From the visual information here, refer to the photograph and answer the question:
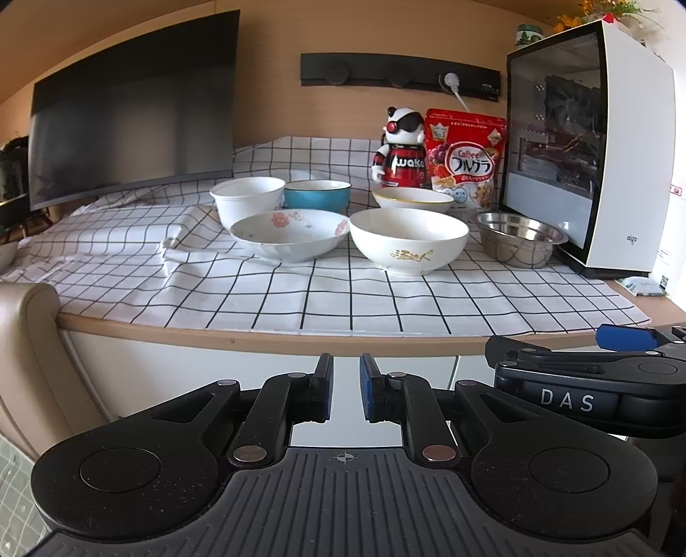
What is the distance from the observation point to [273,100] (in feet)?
2.26

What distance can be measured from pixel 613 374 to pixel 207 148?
753mm

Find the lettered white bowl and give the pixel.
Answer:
(409, 239)

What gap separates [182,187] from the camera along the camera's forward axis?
2.353 ft

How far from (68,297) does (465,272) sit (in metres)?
0.57

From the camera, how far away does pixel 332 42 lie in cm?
62.1

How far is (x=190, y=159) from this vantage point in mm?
631

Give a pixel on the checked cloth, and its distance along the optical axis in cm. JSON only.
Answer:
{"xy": [343, 300], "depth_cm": 35.2}

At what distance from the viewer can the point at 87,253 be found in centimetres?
48.7

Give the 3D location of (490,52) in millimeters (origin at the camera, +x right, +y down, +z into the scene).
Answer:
(377, -595, 603)

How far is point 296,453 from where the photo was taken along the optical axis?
0.198 feet

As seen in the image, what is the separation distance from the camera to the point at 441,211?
1.793 ft

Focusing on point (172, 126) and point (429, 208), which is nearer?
point (429, 208)

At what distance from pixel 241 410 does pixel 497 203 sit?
0.81 m

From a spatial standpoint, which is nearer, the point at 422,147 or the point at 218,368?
the point at 218,368

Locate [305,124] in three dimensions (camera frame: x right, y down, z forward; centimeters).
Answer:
(-9.3, -39.2, 71.7)

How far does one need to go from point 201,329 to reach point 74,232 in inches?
20.55

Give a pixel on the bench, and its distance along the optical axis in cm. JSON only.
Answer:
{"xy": [299, 338], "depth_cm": 29.5}

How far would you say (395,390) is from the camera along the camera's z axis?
0.10 metres

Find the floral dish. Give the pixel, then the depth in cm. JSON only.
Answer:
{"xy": [289, 233], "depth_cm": 54.0}
